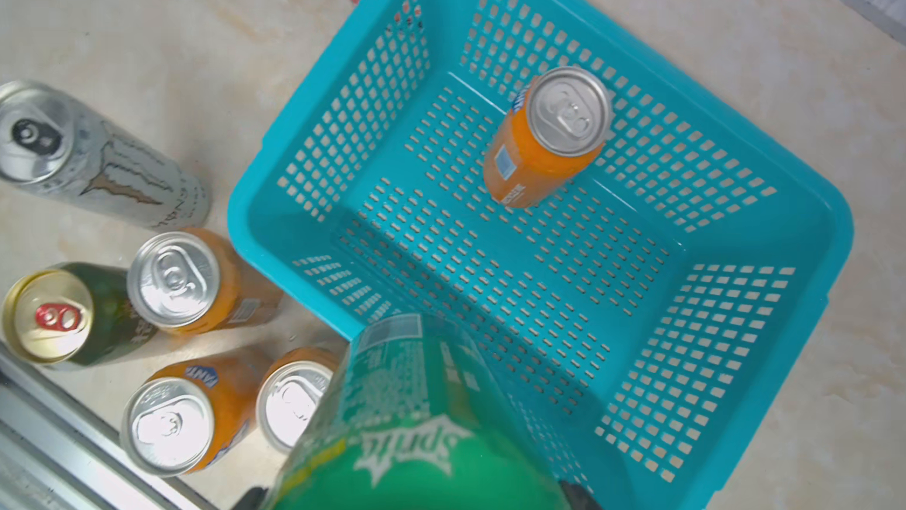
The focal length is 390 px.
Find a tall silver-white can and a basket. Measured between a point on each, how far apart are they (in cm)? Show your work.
Tall silver-white can: at (103, 165), depth ≈ 22.8 cm
Basket: at (810, 236), depth ≈ 26.9 cm
Offset across the image ≈ 45.4 cm
Depth offset = 26.9 − 22.8 = 4.1 cm
Total distance = √(offset across the image² + depth offset²) = √(45.4² + 4.1²) = 45.6 cm
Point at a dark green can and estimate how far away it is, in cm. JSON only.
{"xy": [62, 316], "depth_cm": 23.1}
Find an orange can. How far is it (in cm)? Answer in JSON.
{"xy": [546, 138], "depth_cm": 24.9}
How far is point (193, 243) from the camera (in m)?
0.237
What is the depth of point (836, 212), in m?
0.258
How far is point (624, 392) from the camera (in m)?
0.327
